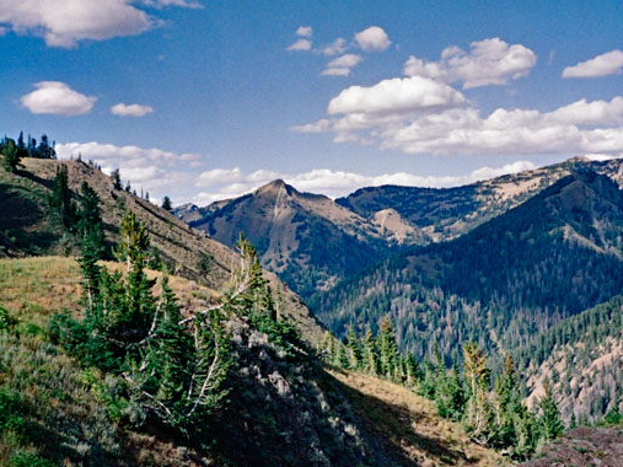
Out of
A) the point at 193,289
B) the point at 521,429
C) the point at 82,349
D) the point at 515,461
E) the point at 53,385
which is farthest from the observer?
the point at 521,429

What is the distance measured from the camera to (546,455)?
28.5 m

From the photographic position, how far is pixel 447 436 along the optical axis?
186ft

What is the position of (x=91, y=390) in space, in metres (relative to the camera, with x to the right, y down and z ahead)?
(-10.11, 7.34, 24.12)

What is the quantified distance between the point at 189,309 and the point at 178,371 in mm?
12119

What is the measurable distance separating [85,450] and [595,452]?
83.1 feet

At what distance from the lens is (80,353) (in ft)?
87.3

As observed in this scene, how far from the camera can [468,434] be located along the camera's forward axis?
62.0 meters

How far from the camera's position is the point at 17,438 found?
55.1ft

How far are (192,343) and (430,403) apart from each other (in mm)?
56402

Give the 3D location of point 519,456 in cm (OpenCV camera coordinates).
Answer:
(2981, 3210, 6687)

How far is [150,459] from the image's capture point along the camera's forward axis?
22.1 m

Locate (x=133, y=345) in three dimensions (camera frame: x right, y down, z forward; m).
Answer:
(-9.15, 5.92, 26.87)

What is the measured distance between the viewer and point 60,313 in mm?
30245

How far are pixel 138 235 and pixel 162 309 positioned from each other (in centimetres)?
473

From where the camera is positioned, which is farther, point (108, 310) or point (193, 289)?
point (193, 289)

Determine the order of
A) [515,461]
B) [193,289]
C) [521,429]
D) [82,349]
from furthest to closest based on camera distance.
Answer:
[521,429]
[515,461]
[193,289]
[82,349]

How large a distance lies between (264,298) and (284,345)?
17923mm

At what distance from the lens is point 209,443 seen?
26.1 meters

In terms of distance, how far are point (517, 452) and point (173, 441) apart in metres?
59.0

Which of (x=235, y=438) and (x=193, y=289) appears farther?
(x=193, y=289)

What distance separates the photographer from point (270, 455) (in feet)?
95.4
